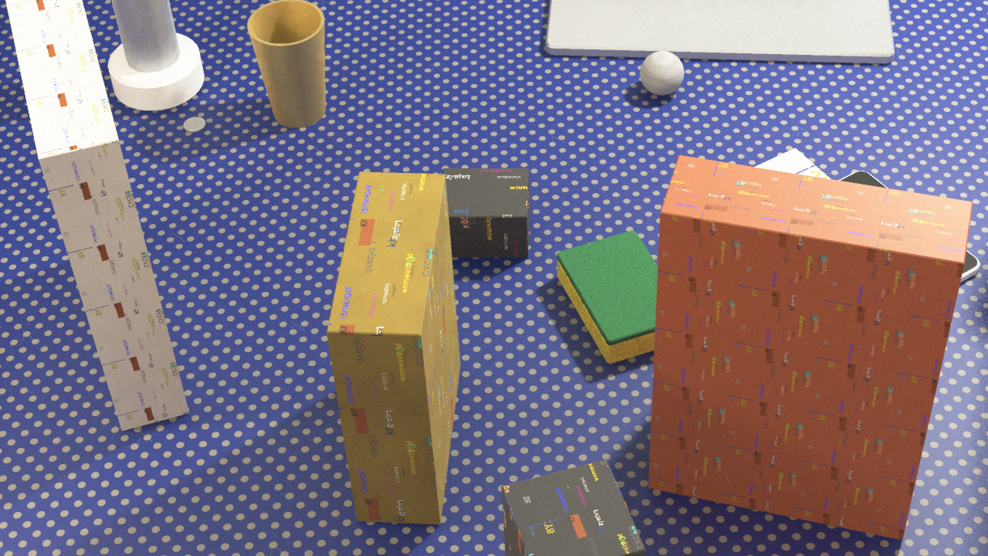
[request] How far from the camera would you say the coin at <194, 124> is, in cm?
[reply] 159
[request] Camera-to-box at <800, 340> range, in cm?
[reply] 111
[request] What is the distance between the camera and pixel <294, 262>, in cm?
[reply] 146
[request] What's the z-distance of pixel <837, 172> from the camera, in cm?
[reply] 151
